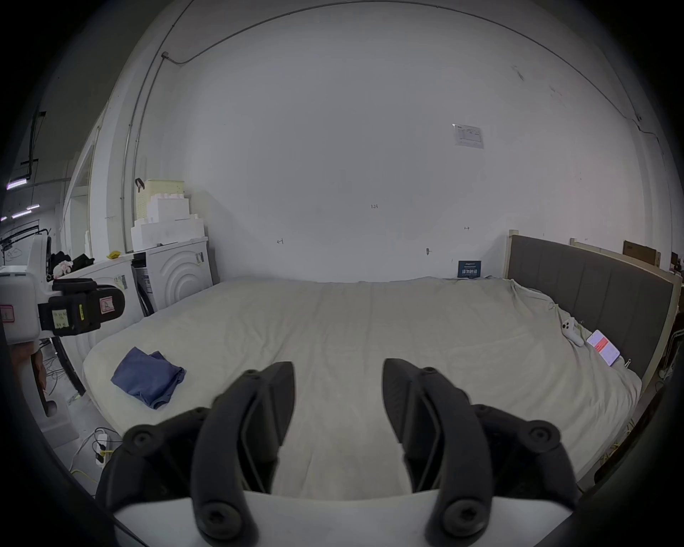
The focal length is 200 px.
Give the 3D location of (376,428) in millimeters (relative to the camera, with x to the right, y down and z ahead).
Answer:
(66, 298, 314)

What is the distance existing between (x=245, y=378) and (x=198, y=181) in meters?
1.926

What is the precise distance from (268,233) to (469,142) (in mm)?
1528

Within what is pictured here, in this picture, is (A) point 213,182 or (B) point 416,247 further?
(A) point 213,182

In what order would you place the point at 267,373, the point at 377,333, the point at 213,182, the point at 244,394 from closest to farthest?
the point at 244,394 → the point at 267,373 → the point at 377,333 → the point at 213,182

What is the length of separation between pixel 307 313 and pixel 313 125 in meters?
1.201

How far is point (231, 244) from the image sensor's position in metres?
1.420

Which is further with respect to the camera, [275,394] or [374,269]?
[374,269]

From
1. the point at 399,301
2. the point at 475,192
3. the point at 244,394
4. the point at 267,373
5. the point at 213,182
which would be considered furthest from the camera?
the point at 213,182

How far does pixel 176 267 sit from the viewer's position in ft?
3.365

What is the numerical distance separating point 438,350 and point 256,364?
52.6cm

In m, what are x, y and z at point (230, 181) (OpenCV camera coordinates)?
(-0.857, -0.710, 1.300)

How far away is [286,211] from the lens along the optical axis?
4.252 feet

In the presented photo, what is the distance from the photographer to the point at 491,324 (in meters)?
0.598

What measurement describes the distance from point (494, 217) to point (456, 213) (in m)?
0.293

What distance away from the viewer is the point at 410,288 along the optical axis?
104.1 cm

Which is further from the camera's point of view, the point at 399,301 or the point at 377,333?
the point at 399,301

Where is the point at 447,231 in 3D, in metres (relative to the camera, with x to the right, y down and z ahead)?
(0.675, -0.273, 1.166)

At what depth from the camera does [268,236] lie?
135.9 centimetres

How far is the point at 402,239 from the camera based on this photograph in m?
1.227

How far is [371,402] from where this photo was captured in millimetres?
379

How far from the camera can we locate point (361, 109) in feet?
3.429

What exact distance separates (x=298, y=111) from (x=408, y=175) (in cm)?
88.9
